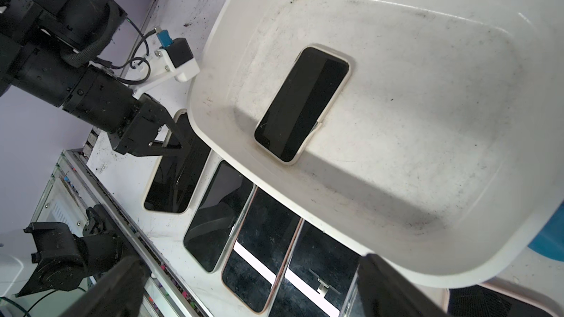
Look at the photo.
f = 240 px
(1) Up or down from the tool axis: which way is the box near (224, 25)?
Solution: Up.
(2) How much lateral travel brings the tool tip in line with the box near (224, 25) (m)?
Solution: Left by 0.037 m.
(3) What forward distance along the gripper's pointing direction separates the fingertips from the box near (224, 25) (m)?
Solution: Roughly 0.311 m.
